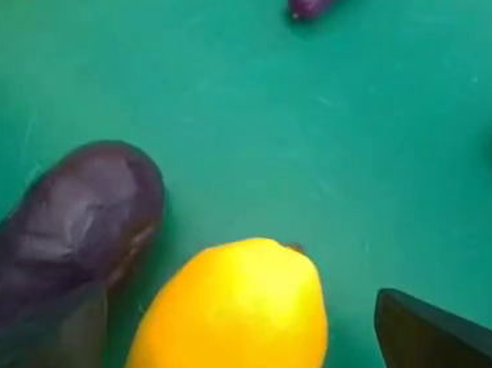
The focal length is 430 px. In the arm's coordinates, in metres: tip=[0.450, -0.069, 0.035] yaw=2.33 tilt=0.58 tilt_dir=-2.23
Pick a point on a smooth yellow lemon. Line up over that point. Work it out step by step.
Smooth yellow lemon: at (224, 345)
Spot straight below the gripper: (248, 299)
Gap right in the picture ≈ -0.005 m
Gap up in the picture ≈ -0.010 m
Picture right, in the arm's axes = (cos(yaw), sin(yaw)) = (cos(2.33), sin(2.33)) = (-0.688, 0.725)
Picture up, in the arm's axes = (-sin(yaw), cos(yaw)) = (-0.725, -0.688)
Move = gap right · picture right + gap up · picture up = -0.005 · (-0.688, 0.725) + (-0.010) · (-0.725, -0.688) = (0.011, 0.003) m
New position = tip + move = (0.450, -0.069) + (0.011, 0.003) = (0.461, -0.066) m
Distance to move = √(0.011² + 0.003²) = 0.011 m
Lined up already (within 0.02 m)? 0.011 < 0.02, so yes
